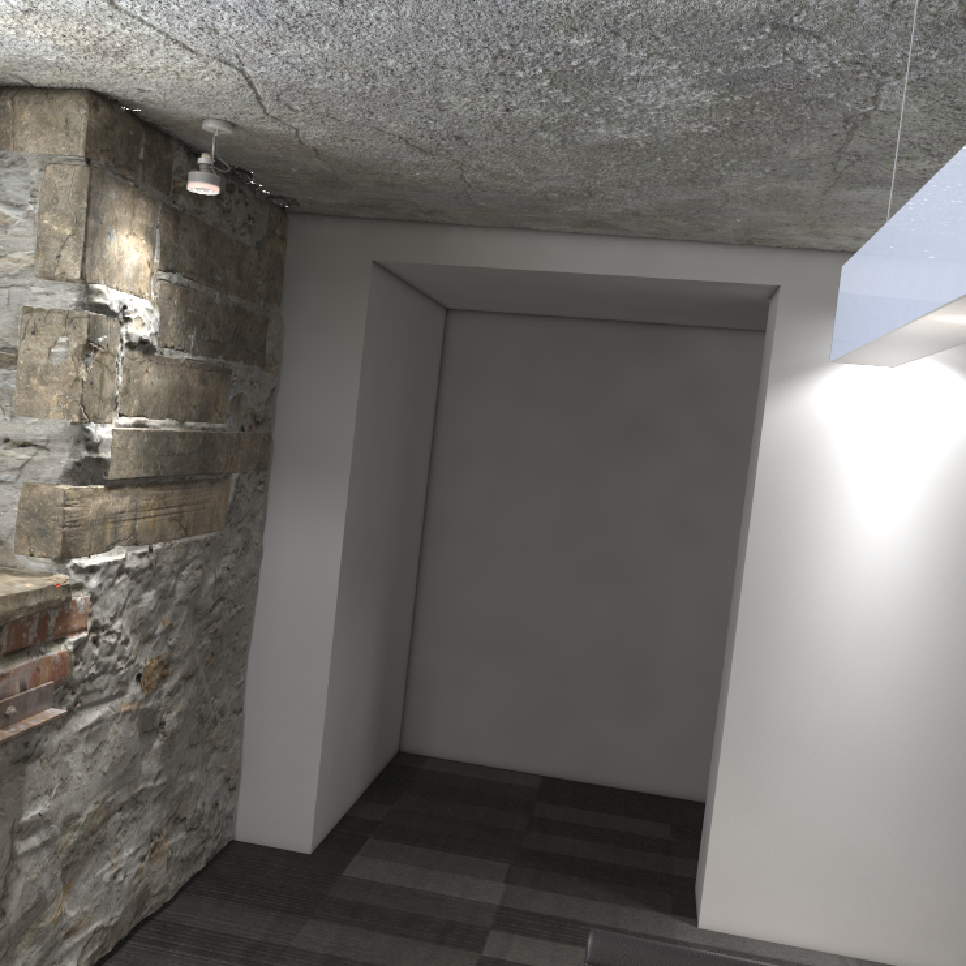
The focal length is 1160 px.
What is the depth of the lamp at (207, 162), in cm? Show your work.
Edge pixels: (220, 118), (201, 195)
Actual size ≈ 18.4 cm
Size in the image = sqrt((220 - 201)^2 + (195 - 118)^2) = 79 px
Distance = focal length * actual size / size in the image = 1160 * 18.4 / 79 = 270.2 cm
